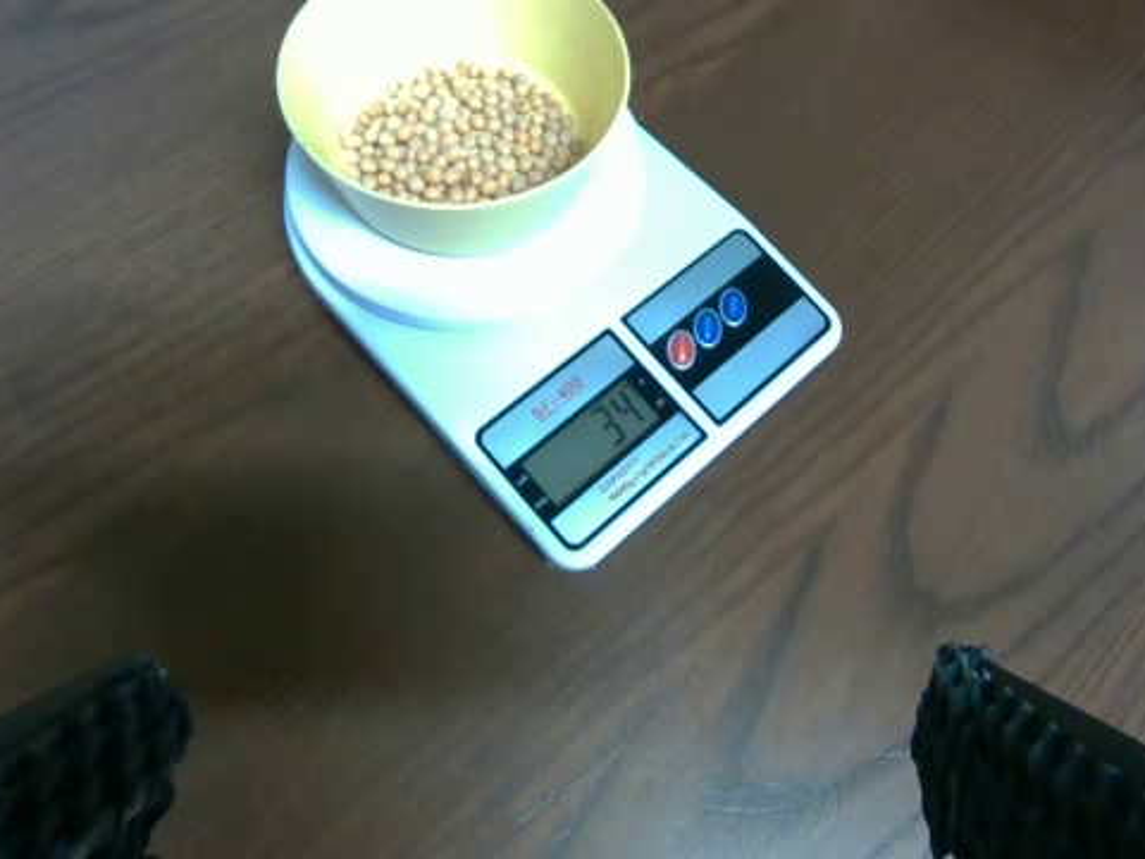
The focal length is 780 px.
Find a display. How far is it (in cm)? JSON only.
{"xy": [602, 433], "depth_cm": 28.0}
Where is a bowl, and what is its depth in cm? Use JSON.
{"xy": [363, 44], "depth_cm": 28.5}
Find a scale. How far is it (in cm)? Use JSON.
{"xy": [590, 354], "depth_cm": 28.8}
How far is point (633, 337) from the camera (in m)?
0.293
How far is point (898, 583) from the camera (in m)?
0.281
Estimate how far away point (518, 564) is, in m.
0.278
